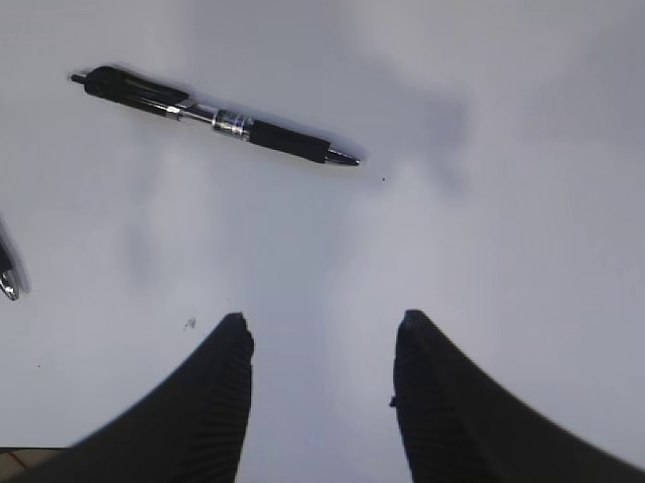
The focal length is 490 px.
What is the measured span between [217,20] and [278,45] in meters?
0.032

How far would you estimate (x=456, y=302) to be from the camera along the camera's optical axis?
249 mm

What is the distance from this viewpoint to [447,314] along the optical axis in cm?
25.0

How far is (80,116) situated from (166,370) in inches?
5.61

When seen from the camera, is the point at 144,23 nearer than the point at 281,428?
Yes

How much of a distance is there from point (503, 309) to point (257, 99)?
16.0cm

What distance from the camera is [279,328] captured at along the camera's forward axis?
0.262m

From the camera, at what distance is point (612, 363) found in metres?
0.245

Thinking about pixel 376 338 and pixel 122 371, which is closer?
pixel 376 338

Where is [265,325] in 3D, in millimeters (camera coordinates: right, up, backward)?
(-31, -55, -262)

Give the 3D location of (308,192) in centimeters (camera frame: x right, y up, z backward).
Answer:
(-0.8, 1.5, -24.8)

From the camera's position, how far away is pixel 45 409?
28.6 cm

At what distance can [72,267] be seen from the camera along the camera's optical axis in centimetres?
27.0

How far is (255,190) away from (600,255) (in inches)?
6.69

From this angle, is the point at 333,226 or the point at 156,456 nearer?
the point at 156,456

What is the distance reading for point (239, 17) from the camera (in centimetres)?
23.8

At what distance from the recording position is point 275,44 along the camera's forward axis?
23.8 cm
